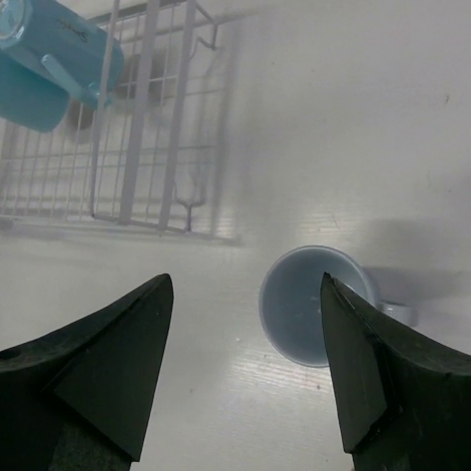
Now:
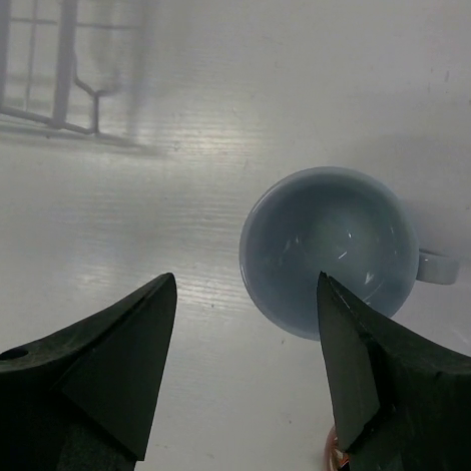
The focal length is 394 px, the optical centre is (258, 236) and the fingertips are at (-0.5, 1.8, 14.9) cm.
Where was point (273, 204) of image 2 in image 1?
[281, 271]
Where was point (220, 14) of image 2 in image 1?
[268, 148]
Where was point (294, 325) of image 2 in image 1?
[308, 360]
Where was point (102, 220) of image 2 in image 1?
[189, 292]
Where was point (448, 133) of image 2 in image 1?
[432, 216]
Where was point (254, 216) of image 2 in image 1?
[267, 280]
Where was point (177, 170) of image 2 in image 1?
[240, 254]
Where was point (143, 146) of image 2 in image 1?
[219, 239]
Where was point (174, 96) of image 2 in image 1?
[239, 204]
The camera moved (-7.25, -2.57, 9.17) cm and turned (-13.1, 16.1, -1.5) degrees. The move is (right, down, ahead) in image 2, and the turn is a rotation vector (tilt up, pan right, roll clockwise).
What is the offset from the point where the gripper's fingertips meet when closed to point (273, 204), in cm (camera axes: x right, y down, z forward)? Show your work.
Same point in image 1: (281, 271)
Lens distortion: small
Without the rotation = (281, 271) rotated by (13.1, -16.1, 1.5) degrees = (168, 179)
Shift in x = 168 - 273 = -105 px
Pixels from centre = 168 - 258 = -90 px
Depth = (focal length · move right - pixels from centre · move ahead) / shift = (394 · (-7.25) - (-90) · 9.17) / (-105) = (-2856.5 - (-825.3)) / (-105) = -2031.2 / (-105) = 19.3 cm
Right of the camera = (x - centre x) · depth / focal length = (273 - 258) · 19.3 / 394 = 0.7 cm
Down from the camera = (y - centre y) · depth / focal length = (204 - 236) · 19.3 / 394 = -1.6 cm
From the fingertips = (right, down, depth) - fingertips = (0.7, -1.6, 19.3) - (-0.5, 1.8, 14.9) = (1.2, -3.4, 4.4) cm
Would closing now pinch that exact spot? no
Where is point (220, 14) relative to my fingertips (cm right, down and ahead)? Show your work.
Same point in image 1: (268, 148)
Lens distortion: small
Without the rotation = (268, 148) rotated by (13.1, -16.1, 1.5) degrees = (154, 40)
Shift in x = 154 - 220 = -66 px
Pixels from centre = 154 - 258 = -104 px
Depth = (focal length · move right - pixels from centre · move ahead) / shift = (394 · (-7.25) - (-104) · 9.17) / (-66) = (-2856.5 - (-953.68)) / (-66) = -1902.82 / (-66) = 28.8 cm
Right of the camera = (x - centre x) · depth / focal length = (220 - 258) · 28.8 / 394 = -2.8 cm
Down from the camera = (y - centre y) · depth / focal length = (14 - 236) · 28.8 / 394 = -16.2 cm
From the fingertips = (right, down, depth) - fingertips = (-2.8, -16.2, 28.8) - (-0.5, 1.8, 14.9) = (-2.3, -18.0, 13.9) cm
Would closing now pinch that exact spot? no
